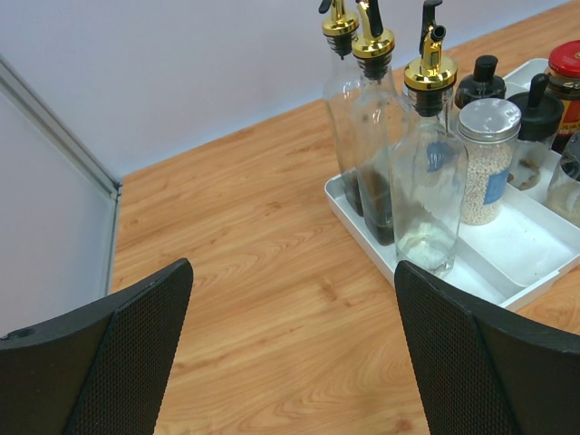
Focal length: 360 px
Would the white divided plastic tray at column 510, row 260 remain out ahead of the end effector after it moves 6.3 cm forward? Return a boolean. true
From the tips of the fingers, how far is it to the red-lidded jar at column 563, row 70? About 43.2 cm.
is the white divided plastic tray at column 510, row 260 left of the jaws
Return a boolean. false
